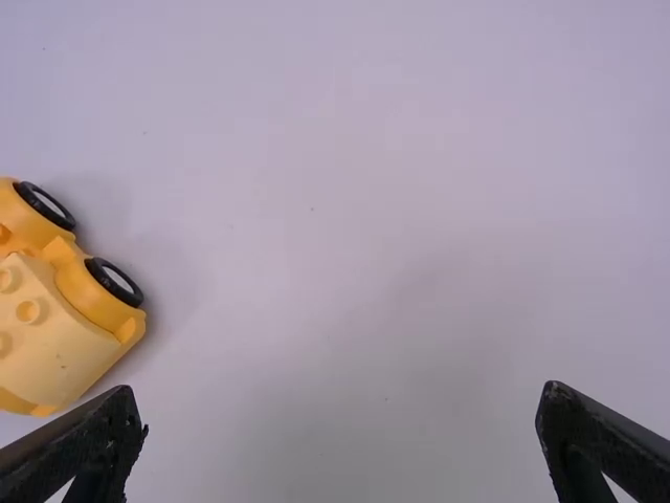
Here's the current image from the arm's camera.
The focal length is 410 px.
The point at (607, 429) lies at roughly 2.8 inches from the camera.
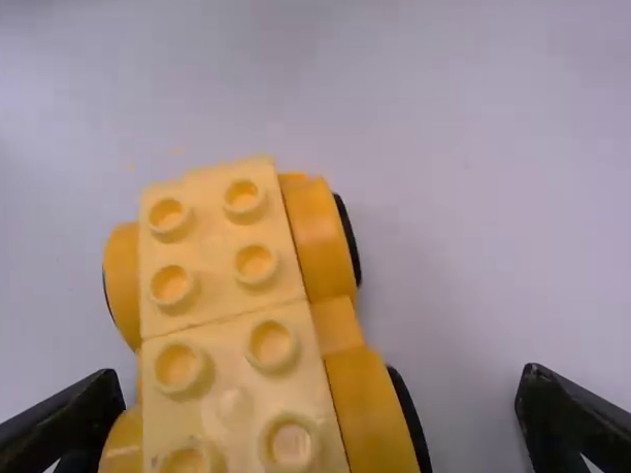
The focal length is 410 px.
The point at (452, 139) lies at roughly 5.7 inches from the camera.
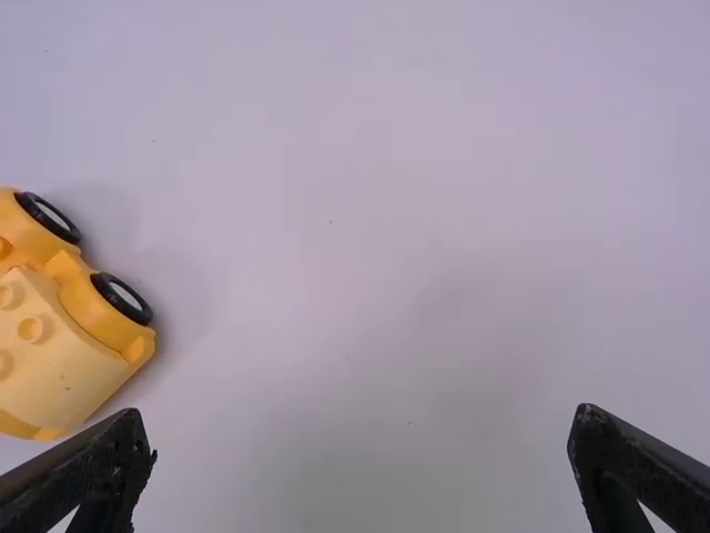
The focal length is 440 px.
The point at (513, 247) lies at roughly 7.4 inches from the camera.
